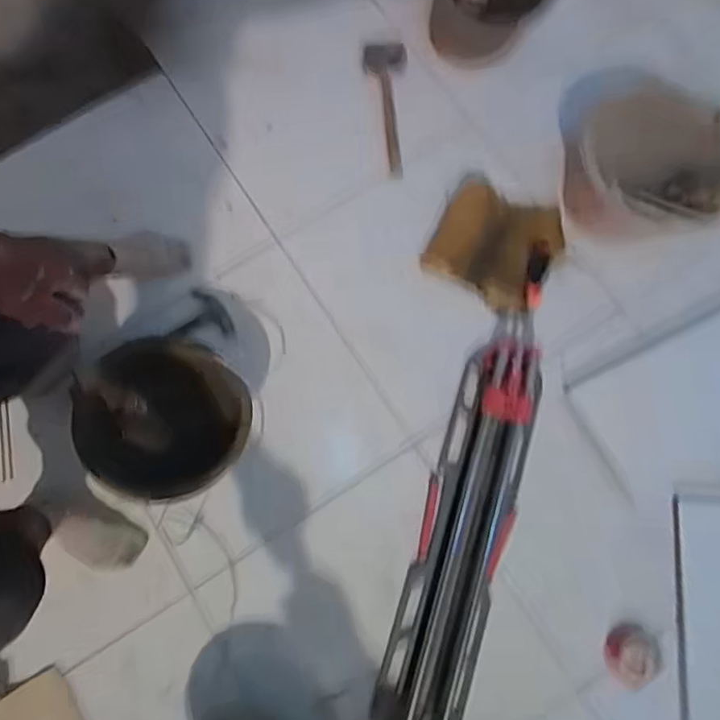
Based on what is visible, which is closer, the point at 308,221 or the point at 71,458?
the point at 71,458

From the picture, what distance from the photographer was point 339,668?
3.343ft

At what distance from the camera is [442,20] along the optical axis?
126.3 cm

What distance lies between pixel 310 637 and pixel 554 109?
1200mm

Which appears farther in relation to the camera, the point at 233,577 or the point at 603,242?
the point at 603,242

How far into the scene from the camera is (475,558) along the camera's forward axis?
108.8 cm

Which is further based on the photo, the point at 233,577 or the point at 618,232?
the point at 618,232

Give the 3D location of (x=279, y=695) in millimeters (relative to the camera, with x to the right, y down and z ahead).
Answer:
(-151, 603, 1024)

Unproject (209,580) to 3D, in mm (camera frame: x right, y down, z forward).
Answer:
(-289, 415, 1050)

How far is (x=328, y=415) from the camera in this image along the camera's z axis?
1.17m

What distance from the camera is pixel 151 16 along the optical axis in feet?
3.89

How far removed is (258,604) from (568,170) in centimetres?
108.5

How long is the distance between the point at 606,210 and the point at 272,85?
2.562 feet

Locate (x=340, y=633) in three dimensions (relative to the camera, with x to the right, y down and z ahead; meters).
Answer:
(-0.042, 0.486, 1.022)

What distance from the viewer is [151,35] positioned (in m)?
1.20

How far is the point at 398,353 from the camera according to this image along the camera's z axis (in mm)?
1190

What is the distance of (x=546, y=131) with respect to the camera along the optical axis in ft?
4.16

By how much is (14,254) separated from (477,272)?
0.91 m

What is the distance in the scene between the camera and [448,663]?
102.8 cm

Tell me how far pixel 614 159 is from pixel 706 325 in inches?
15.32

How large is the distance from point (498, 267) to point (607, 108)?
433mm
